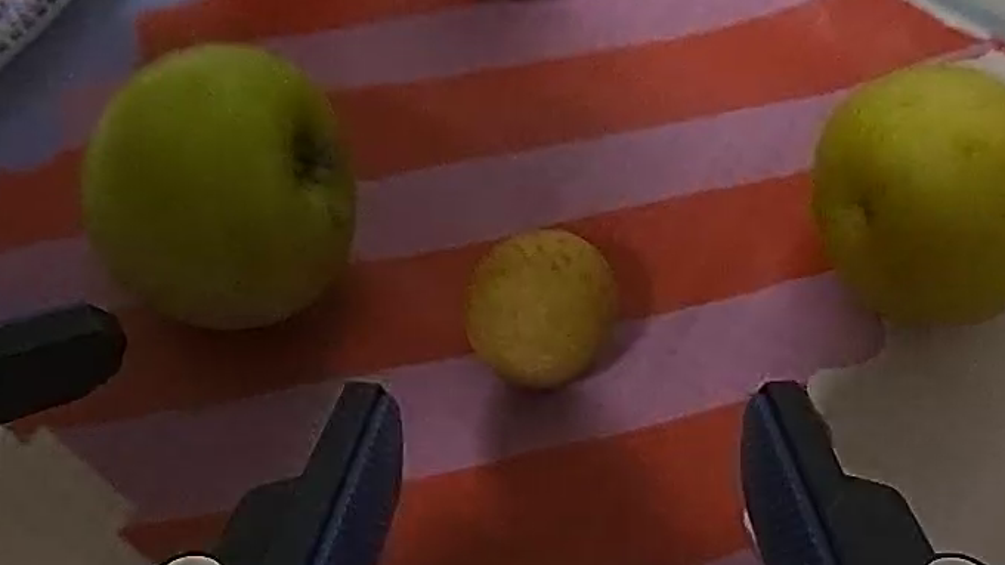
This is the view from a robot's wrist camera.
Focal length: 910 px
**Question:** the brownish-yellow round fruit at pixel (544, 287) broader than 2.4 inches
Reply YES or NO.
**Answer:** NO

